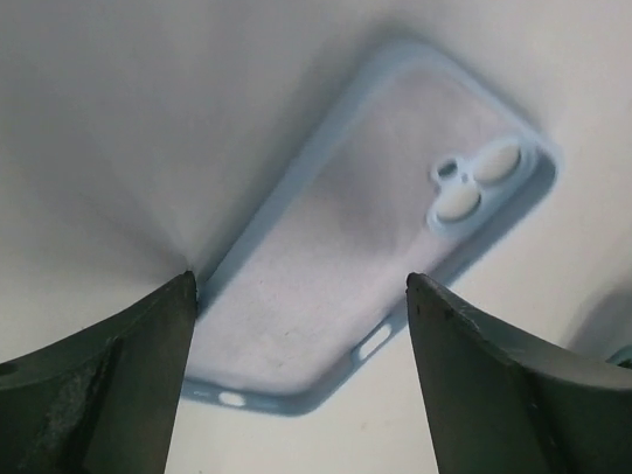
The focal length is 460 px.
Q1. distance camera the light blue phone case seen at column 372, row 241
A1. About 6.3 inches

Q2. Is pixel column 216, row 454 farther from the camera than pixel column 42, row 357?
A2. Yep

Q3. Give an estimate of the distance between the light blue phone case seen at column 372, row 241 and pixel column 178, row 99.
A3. About 3.1 inches

